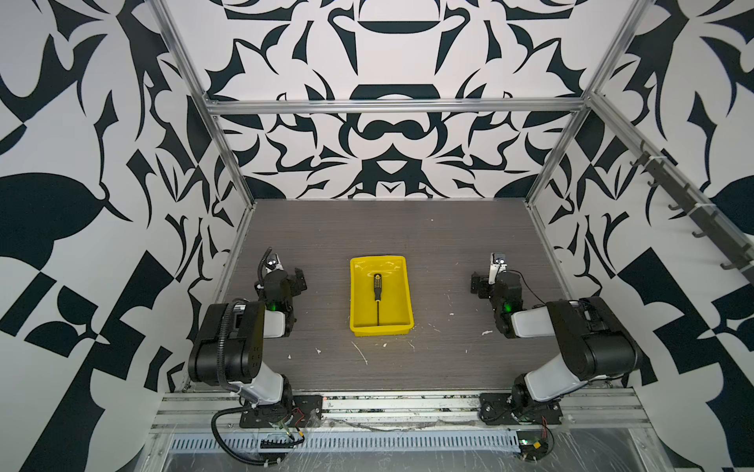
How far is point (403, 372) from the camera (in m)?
0.82
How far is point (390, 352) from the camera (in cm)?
85.5
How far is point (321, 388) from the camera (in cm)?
79.8
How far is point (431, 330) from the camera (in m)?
0.89
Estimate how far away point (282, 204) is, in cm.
127.1
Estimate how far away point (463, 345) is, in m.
0.86
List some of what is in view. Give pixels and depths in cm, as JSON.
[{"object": "aluminium base rail", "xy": [198, 413], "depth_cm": 77.0}]
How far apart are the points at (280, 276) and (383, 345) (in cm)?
35.6
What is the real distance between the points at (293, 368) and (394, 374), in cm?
27.9
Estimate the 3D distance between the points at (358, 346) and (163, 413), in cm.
52.1
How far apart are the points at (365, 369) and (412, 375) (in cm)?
13.1
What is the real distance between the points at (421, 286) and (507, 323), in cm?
32.3
